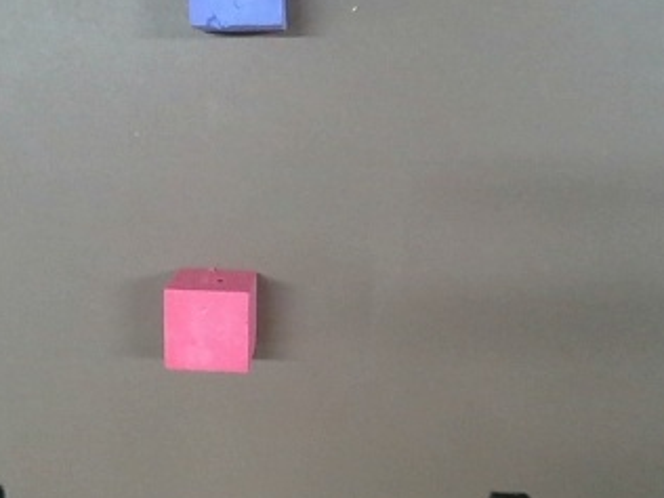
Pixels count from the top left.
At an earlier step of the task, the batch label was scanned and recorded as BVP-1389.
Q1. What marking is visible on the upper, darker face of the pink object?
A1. A small dark hole or spot

Q2. Report the depth value at the spot at pixel 129,347. [inches] A rough figure will do. Reply in plain English.
A2. It's roughly 25 inches from the lens.

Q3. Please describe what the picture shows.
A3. The picture shows a pink cube and a partly visible blue-purple block resting on a plain grey-brown surface, with small dark objects at the bottom edge.

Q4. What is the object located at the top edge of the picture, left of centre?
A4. It is a blue-purple block, partly cut off by the edge of the picture.

Q5. The red-pink cube located at 211,322 is how far from the camera (inches)? A rough figure will do. Reply in plain English.
A5. About 22 inches from the camera.

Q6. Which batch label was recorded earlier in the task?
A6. The recorded batch label was BVP-1389.

